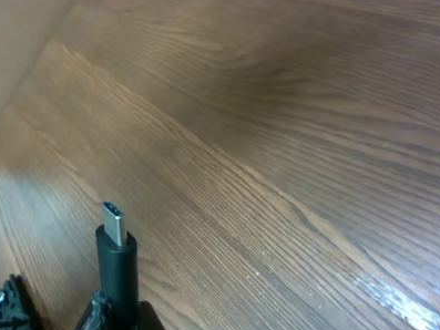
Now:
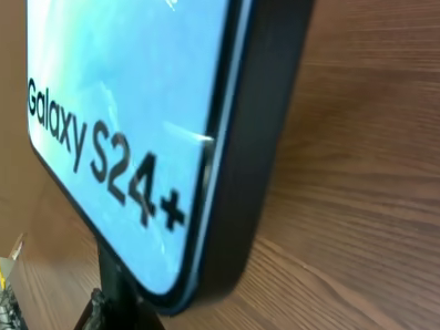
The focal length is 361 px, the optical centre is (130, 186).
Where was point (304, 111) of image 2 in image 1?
[310, 48]
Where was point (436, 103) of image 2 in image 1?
out of view
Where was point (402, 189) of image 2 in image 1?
[389, 133]
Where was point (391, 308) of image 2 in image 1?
[354, 235]
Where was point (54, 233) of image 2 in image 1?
[18, 141]
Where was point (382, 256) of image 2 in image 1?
[357, 190]
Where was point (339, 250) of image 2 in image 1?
[317, 182]
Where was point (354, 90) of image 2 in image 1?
[364, 34]
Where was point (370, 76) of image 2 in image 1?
[383, 23]
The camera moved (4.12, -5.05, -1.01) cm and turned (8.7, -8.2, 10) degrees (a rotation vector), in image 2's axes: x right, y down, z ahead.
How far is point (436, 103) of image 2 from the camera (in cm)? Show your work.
Same point in image 1: out of view, so can't triangulate
Estimated depth ~ 32.1 cm
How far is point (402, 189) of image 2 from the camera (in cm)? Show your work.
Same point in image 1: (389, 133)
Lens distortion: small
Without the rotation = (389, 133) rotated by (-8.7, 8.2, -10) degrees = (459, 132)
Disparity in x = 459 - 402 = 57 px
Pixels from centre = 459 - 130 = 329 px
Depth = (focal length * move right - pixels from centre * move ahead) / disparity = (361 * 4.12 - 329 * (-1.01)) / 57 = (1487.32 - (-332.29)) / 57 = 1819.61 / 57 = 31.9 cm
